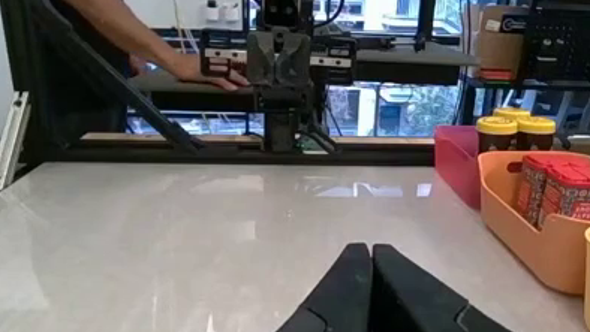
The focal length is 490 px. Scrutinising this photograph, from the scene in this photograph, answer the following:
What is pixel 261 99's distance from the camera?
2.432 feet

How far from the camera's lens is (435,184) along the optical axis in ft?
2.291

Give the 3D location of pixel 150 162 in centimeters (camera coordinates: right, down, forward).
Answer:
(-22.3, -0.5, 77.2)

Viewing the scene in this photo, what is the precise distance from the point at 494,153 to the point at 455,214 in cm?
9.0

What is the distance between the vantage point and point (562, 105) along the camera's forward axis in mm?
3054

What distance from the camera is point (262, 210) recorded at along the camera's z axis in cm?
59.9

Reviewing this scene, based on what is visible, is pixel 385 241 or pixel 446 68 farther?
pixel 446 68

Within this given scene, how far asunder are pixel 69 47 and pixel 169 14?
253.6cm

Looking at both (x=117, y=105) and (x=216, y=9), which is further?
(x=216, y=9)

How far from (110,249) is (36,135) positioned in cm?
34.1

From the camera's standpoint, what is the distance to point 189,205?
2.005ft

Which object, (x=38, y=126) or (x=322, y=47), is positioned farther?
(x=38, y=126)

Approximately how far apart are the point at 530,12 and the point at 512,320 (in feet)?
7.504

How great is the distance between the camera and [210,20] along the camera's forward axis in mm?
3075

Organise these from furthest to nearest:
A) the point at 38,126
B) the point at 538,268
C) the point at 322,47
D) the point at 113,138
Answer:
the point at 113,138
the point at 38,126
the point at 322,47
the point at 538,268

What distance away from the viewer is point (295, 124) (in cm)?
77.1

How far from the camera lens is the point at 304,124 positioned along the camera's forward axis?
2.690 feet

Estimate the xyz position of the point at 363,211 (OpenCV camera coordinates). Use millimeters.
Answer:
(86, 57, 603)

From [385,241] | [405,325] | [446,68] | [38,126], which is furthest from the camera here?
[446,68]

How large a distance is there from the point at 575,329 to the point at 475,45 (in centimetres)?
232.4

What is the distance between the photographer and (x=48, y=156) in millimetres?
762

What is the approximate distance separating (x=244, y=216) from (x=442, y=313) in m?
0.521

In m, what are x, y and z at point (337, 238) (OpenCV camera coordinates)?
(0.047, 0.080, 0.529)
